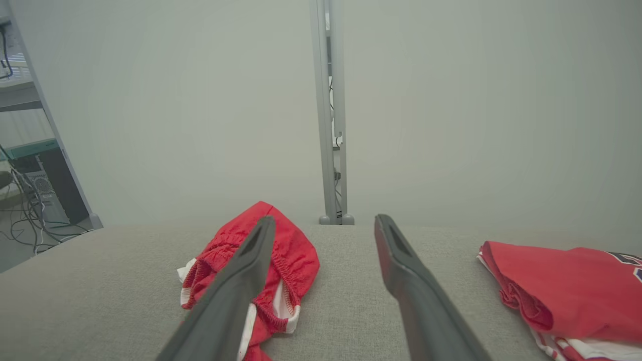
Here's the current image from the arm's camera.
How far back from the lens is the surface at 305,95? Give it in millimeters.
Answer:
677
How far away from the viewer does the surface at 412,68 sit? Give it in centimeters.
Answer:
60.9
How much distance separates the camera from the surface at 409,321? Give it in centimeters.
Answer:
7.0
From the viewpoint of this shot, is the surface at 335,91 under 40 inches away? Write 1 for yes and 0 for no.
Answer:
1
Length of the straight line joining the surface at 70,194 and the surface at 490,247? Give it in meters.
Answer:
1.916
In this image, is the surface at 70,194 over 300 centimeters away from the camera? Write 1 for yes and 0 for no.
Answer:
0
